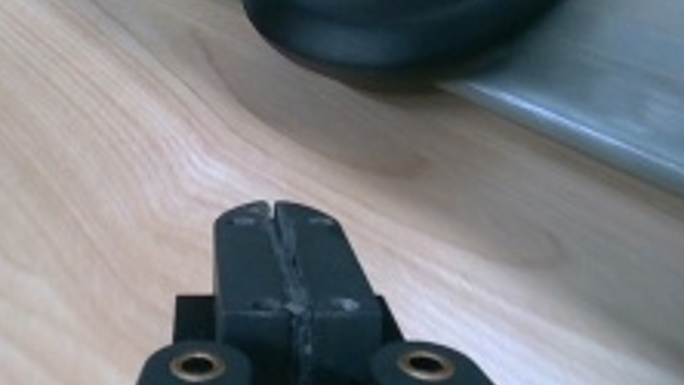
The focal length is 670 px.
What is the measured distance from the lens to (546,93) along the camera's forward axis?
190mm

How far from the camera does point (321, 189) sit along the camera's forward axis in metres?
0.188

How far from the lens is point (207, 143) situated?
0.665 ft

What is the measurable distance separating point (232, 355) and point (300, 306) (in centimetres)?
1.1

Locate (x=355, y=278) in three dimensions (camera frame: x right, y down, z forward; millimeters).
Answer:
(1, 11, 84)

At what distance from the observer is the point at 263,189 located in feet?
0.626

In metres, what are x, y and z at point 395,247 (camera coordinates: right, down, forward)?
(0.013, 0.014, 0.176)

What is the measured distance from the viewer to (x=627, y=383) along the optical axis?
15.2cm

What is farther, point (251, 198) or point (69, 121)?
point (69, 121)

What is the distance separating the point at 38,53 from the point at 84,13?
0.078 ft

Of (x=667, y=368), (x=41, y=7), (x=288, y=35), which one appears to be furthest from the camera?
(x=41, y=7)

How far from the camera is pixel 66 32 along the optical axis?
0.791 feet

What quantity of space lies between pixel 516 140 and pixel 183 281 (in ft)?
0.317

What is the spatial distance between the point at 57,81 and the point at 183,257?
0.094m

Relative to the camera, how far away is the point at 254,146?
200 millimetres

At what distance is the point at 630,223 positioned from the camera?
0.569 feet

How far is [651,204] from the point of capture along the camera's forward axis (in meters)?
0.176

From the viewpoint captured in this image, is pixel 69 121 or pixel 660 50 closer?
pixel 660 50

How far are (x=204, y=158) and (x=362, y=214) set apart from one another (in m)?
0.052

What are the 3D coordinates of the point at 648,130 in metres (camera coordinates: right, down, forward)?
(0.073, -0.015, 0.180)

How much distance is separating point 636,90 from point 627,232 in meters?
0.039

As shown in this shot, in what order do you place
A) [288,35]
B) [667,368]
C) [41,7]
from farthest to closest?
[41,7] > [288,35] > [667,368]

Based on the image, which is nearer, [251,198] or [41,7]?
[251,198]
